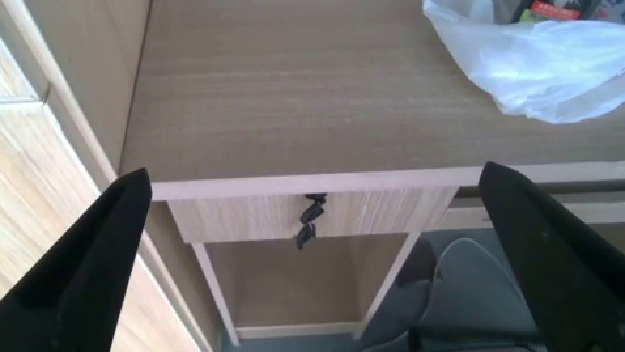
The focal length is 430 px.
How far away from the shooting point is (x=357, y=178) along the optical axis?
383mm

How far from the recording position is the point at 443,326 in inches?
39.90

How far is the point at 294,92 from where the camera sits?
43.2cm

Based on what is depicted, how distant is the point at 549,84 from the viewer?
15.49 inches

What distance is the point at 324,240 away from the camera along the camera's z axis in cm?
98.8

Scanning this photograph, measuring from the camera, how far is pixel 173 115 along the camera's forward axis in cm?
40.4

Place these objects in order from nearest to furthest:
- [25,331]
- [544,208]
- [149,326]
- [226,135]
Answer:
[25,331] → [544,208] → [226,135] → [149,326]

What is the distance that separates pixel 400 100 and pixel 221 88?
0.575 ft

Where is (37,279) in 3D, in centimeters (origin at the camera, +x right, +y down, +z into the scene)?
(-5.5, 2.1, 8.1)

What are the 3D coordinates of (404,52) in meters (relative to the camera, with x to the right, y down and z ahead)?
(0.097, -0.129, 0.478)

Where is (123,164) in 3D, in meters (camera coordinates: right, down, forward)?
(-0.165, -0.010, 0.369)

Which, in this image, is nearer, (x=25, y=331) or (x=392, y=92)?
(x=25, y=331)

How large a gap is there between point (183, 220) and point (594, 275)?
403 mm

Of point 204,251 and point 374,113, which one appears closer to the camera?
point 374,113

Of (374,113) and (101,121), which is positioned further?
(374,113)

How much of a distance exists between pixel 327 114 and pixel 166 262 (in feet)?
0.877

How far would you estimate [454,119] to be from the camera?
1.392 ft

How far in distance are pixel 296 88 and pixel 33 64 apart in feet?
0.786

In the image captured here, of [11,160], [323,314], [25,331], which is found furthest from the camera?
[323,314]

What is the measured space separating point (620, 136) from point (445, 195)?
160mm

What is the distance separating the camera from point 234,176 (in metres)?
0.367

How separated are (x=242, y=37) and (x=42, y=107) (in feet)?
0.844

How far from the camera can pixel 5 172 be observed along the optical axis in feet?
1.005
